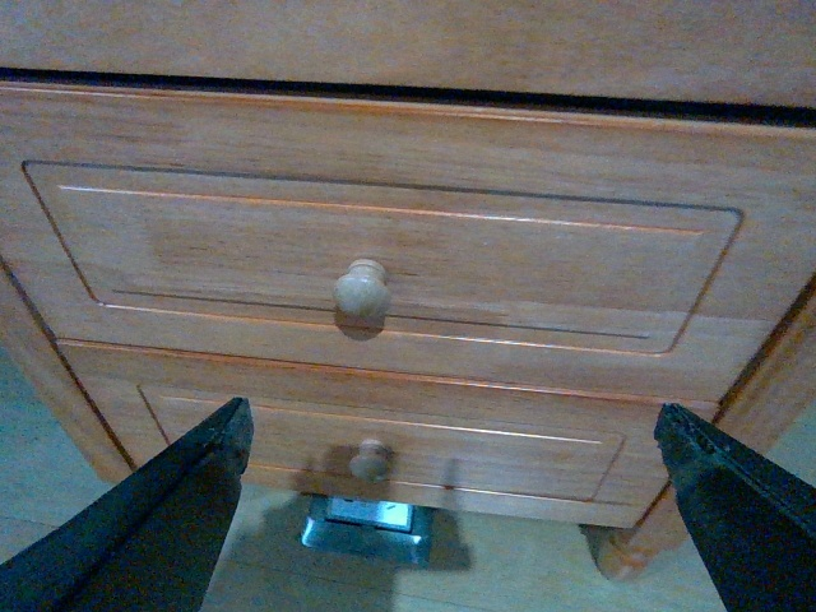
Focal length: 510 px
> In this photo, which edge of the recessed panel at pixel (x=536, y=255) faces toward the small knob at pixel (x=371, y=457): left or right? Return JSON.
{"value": "left"}
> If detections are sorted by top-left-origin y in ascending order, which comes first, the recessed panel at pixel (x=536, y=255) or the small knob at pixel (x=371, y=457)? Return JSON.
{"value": "the recessed panel"}
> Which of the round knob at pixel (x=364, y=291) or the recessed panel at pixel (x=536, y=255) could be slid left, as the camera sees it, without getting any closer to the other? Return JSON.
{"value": "the round knob"}
